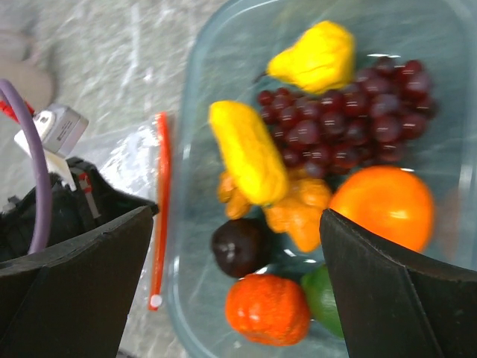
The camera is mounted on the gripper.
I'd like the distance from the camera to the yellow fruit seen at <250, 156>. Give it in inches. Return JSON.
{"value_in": 10.4}
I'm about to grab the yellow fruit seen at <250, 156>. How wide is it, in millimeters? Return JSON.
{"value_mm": 51}
